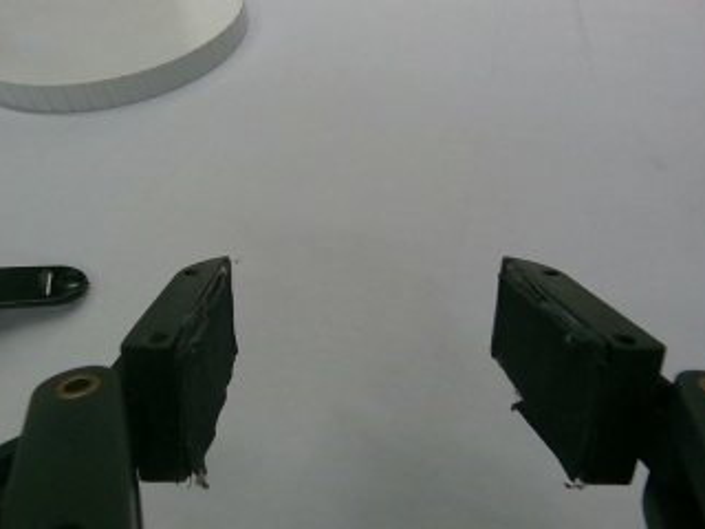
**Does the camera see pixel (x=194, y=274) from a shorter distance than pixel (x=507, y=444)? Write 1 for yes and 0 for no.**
1

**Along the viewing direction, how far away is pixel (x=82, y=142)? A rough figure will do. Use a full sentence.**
The distance between the lens and pixel (x=82, y=142) is 22 cm.

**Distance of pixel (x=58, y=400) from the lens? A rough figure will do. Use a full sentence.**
The z-distance from the camera to pixel (x=58, y=400) is 6 cm.

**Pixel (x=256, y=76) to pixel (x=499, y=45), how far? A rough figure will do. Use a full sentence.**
The vector from pixel (x=256, y=76) to pixel (x=499, y=45) has a length of 14 cm.

